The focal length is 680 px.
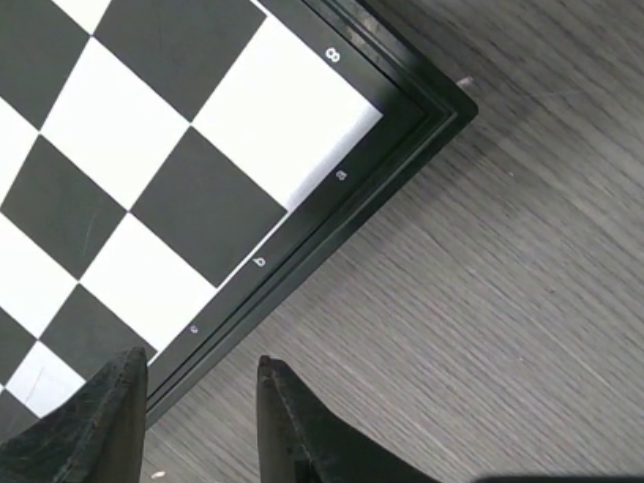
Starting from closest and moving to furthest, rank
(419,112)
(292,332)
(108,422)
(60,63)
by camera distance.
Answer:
(108,422)
(419,112)
(60,63)
(292,332)

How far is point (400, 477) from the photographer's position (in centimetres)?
8.1

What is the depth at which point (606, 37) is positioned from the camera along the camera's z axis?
17.0 cm

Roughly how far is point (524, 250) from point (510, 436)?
64mm

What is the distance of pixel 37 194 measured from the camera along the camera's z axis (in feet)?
0.675

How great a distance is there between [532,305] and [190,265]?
9.8 centimetres

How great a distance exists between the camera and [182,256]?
20.1 cm

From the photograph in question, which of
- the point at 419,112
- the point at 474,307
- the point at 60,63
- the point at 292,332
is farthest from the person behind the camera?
the point at 292,332

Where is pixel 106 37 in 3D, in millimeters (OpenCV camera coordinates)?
(-57, -54, 179)

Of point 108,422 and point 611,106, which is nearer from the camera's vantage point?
point 108,422

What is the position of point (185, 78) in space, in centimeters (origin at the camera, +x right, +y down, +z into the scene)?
(-3.6, -4.2, 17.8)

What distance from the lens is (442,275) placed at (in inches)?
8.05

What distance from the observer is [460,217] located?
196 millimetres

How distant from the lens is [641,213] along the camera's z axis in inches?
7.24

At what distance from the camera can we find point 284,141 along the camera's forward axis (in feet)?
0.584

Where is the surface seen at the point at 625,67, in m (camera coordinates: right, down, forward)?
(0.068, -0.039, 0.172)

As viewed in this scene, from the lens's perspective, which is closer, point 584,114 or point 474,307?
point 584,114

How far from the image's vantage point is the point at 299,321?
0.224 m

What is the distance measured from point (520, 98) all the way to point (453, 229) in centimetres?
3.8

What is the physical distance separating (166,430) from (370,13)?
17.8cm

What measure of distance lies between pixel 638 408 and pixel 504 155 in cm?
8.4

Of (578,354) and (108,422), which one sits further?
(578,354)

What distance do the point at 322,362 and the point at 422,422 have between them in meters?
0.038
